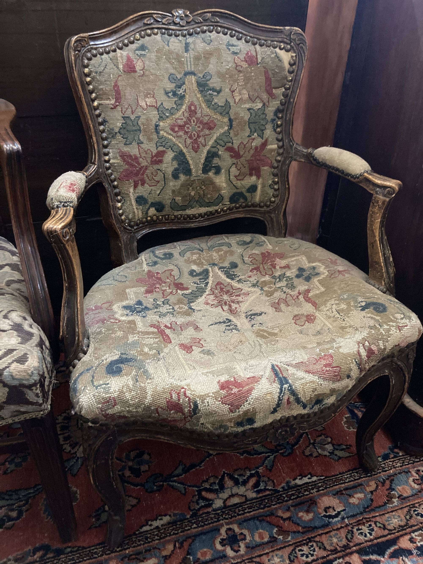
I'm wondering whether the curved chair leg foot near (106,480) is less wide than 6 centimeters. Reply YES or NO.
YES.
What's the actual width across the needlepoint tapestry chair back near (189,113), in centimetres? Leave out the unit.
46.6
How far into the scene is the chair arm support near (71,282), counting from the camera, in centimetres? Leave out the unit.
106.1
